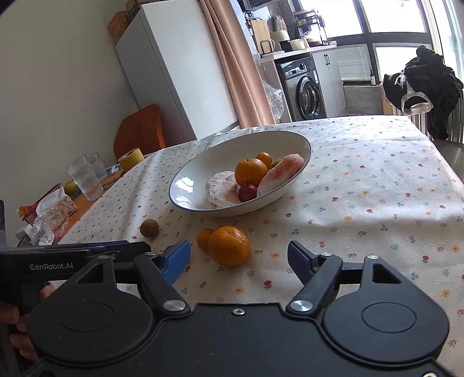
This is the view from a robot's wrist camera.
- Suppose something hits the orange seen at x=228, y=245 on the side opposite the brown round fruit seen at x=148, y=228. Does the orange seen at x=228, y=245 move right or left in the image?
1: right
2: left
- 2
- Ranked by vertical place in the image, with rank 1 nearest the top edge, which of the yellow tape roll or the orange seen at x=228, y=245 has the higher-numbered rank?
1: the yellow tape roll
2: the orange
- 2
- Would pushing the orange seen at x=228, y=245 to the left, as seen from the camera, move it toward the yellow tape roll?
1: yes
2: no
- 1
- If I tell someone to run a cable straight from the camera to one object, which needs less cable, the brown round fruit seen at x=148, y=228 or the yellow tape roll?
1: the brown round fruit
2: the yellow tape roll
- 1
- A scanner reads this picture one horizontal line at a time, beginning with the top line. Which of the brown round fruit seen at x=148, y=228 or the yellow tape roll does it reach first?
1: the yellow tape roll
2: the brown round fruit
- 1
